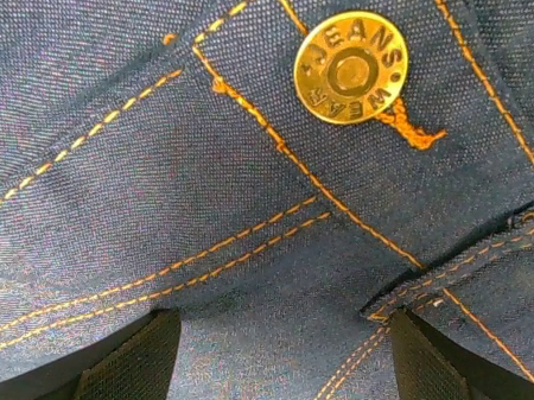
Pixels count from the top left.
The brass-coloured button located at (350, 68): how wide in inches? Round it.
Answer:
around 1 inch
